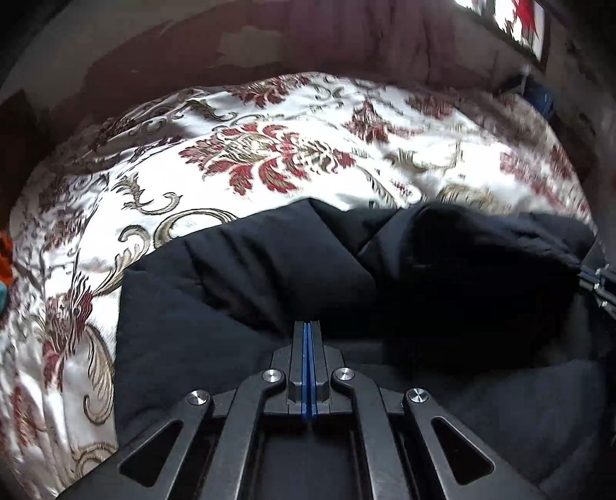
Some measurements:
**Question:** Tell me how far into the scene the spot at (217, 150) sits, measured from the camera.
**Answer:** The depth is 22.0 centimeters.

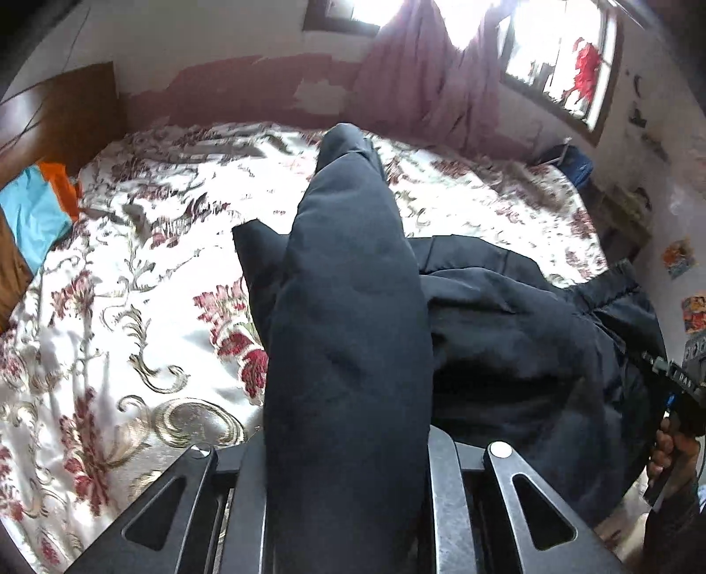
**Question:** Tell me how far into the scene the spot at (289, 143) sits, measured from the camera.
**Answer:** The depth is 70.5 centimeters.

